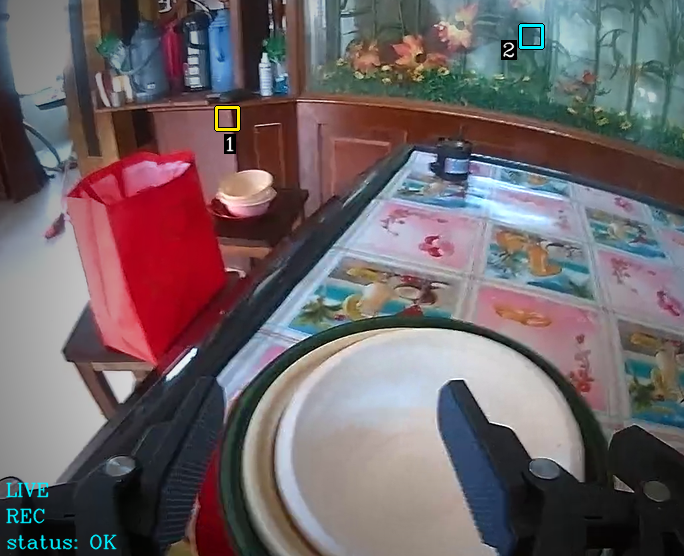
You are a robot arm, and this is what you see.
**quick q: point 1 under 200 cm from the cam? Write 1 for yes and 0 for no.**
1

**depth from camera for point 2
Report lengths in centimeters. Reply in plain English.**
Roughly 106.5 cm from the viewpoint.

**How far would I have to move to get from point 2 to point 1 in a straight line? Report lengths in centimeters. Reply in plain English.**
Estimated: 109.0 cm.

